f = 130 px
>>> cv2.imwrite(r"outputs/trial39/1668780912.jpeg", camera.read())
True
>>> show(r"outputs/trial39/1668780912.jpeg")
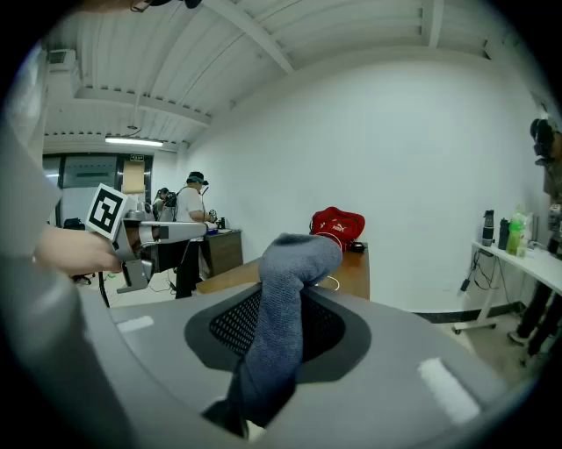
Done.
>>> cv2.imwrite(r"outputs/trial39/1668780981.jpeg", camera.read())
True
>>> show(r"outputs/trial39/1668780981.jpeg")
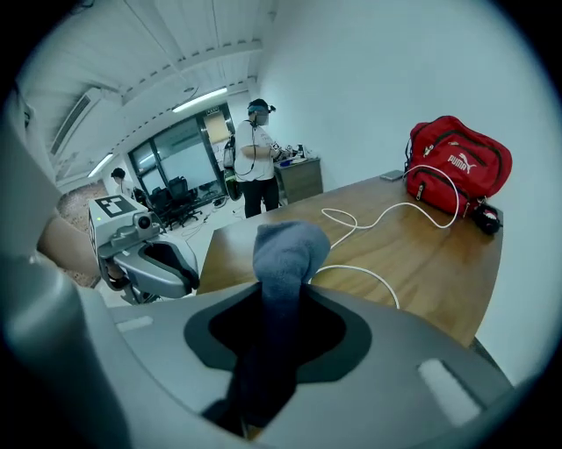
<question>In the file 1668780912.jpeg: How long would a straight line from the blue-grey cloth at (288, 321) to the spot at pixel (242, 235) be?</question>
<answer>approx 1.78 metres</answer>
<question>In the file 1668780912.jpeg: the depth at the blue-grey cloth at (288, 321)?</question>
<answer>Somewhere near 0.08 metres.</answer>
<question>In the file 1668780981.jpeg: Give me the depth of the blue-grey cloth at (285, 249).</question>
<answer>About 0.10 metres.</answer>
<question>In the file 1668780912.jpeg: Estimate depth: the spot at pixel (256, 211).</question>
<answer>Depth: 1.59 metres.</answer>
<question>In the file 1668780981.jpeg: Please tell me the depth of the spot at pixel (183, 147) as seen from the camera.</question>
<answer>That's 3.13 metres.</answer>
